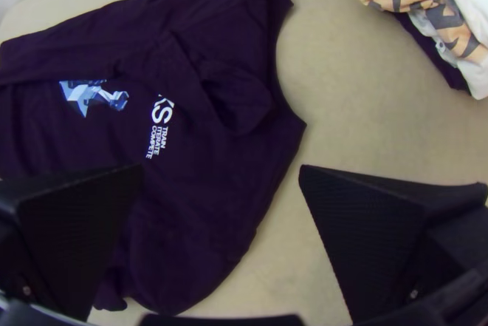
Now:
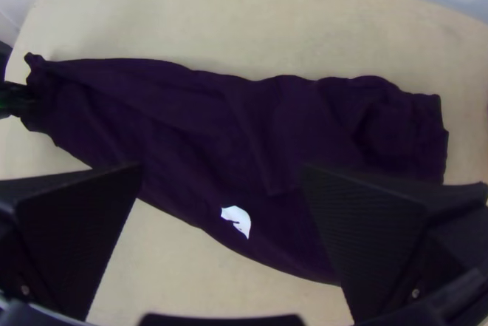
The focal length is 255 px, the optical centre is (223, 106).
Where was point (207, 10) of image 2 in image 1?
out of view
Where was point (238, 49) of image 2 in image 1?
out of view
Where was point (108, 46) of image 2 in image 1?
[64, 13]
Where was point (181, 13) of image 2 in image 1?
out of view
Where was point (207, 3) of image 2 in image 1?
out of view
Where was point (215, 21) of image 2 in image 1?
out of view
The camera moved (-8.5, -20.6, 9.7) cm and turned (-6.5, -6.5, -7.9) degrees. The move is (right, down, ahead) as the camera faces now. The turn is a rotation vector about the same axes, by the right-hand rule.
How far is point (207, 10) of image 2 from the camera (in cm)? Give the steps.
Match in image 1: out of view, so can't triangulate
Estimated depth: about 32.1 cm
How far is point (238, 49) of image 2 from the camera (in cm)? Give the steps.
Match in image 1: out of view, so can't triangulate
Estimated depth: about 29.2 cm
